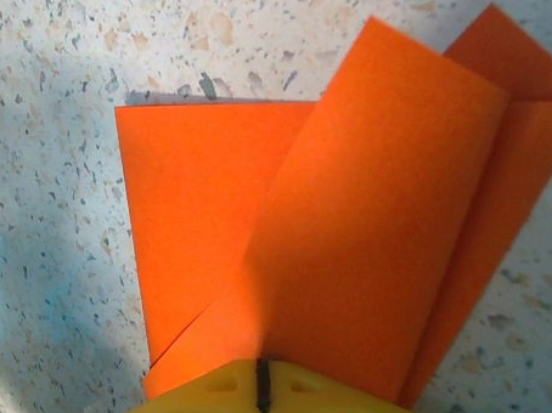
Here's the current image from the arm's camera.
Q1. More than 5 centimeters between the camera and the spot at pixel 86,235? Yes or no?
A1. Yes

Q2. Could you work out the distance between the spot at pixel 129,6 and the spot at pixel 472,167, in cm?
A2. 7.1 centimeters

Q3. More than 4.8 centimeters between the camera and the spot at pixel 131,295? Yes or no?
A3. Yes

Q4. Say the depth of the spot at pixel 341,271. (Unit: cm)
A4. 7.5 centimeters

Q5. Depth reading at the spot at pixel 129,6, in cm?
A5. 9.2 centimeters

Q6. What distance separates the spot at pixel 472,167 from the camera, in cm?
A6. 6.1 centimeters

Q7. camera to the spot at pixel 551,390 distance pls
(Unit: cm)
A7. 6.4 centimeters

